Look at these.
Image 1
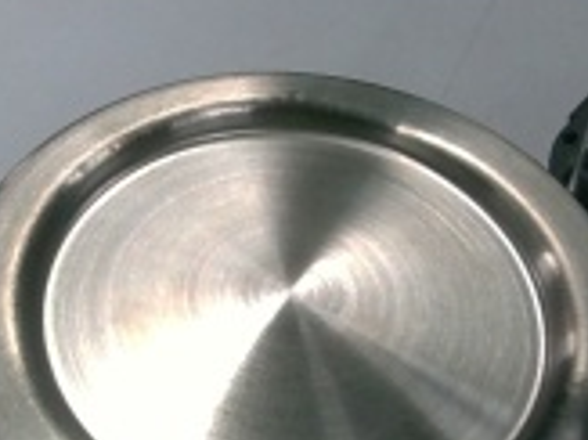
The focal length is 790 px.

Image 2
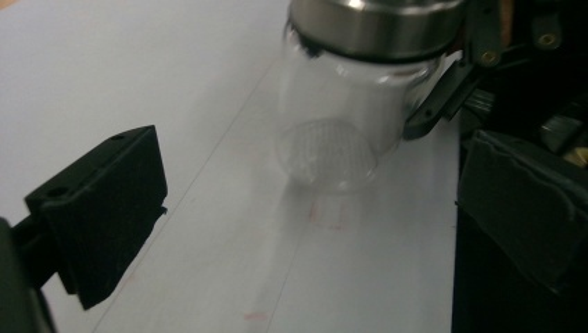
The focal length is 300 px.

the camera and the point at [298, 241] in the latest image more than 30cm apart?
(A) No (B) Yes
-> (A)
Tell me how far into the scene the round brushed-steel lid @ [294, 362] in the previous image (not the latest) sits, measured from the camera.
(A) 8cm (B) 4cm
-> (A)
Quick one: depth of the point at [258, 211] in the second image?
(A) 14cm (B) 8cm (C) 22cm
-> (C)
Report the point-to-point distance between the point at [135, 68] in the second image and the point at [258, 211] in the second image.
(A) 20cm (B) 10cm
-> (A)
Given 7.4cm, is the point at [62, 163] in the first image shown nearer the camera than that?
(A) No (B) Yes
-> (A)
